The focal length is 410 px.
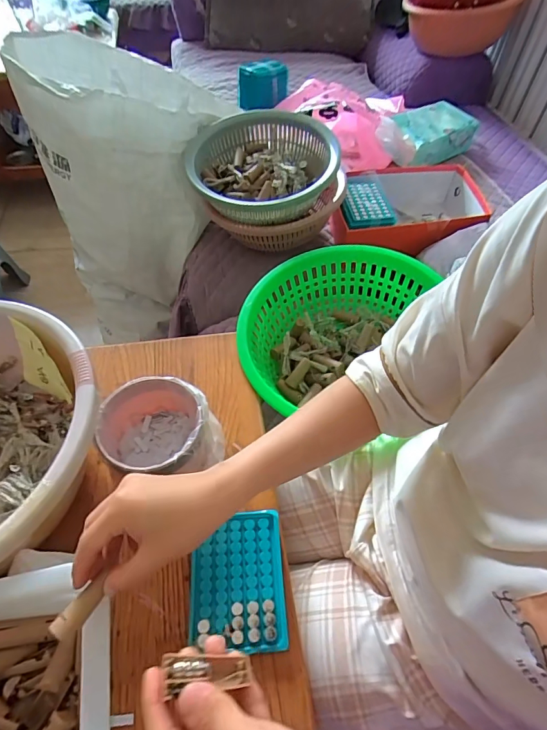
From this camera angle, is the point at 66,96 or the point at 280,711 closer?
the point at 280,711

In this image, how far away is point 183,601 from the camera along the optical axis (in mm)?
422

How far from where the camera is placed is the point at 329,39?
136.6 cm

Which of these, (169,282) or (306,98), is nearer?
(169,282)

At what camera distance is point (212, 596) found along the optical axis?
16.42 inches

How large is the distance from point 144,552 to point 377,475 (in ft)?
1.013

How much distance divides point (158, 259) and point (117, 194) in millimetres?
157

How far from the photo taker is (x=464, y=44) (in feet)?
3.993

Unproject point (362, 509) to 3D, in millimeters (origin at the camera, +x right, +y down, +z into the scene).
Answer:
(105, 171, 488)

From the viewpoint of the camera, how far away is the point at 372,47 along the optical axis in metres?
1.400

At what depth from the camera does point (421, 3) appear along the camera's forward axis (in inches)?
45.82

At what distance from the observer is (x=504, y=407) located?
0.283 m

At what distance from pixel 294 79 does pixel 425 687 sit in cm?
152.1

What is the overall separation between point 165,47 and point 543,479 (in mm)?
2517

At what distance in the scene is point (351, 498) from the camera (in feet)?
1.640

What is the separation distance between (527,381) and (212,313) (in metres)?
0.666

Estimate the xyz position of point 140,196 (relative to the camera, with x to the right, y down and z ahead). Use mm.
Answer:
(-263, -334, 817)

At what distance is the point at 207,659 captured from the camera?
0.244 meters

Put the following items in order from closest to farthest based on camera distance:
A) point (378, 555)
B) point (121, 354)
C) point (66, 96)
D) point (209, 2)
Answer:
1. point (378, 555)
2. point (121, 354)
3. point (66, 96)
4. point (209, 2)

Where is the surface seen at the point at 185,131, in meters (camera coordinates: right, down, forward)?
(-0.163, -0.430, 0.759)

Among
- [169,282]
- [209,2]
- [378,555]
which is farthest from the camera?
[209,2]

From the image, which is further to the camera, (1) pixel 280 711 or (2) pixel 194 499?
(1) pixel 280 711

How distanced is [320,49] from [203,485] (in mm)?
1610
